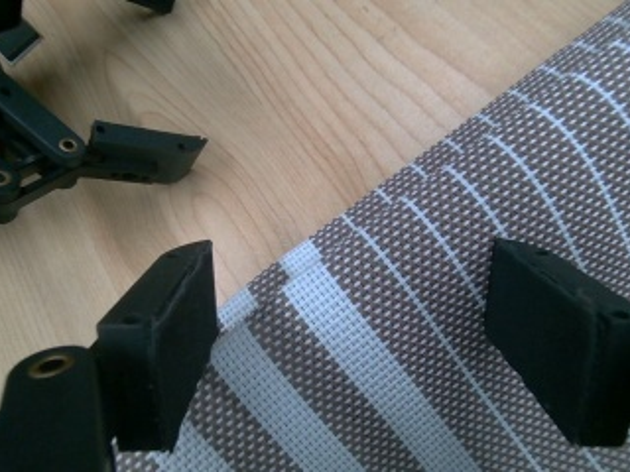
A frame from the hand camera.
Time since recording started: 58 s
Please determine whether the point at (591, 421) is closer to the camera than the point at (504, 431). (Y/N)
Y
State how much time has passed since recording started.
58 seconds
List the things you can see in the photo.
A striped woven mat, a light wood-grain surface, two black gripper jaws and some black jointed mechanical parts are in view.
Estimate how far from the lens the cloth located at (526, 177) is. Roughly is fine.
about 12 cm
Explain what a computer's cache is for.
A cache keeps often-used data close at hand so that the computer can get to it faster.
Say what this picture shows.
It shows a close view of a dark and pale striped woven mat on a wood-grain surface, seen between the black jaws of a gripper.
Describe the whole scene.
A woven mat with dark and pale stripes covers the lower right of the view, its edge running diagonally across a light wood-grain surface. Two black gripper jaws reach in from the lower left and the right, with nothing held between them. More black jointed parts show at the upper left.
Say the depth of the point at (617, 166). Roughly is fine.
about 12 cm
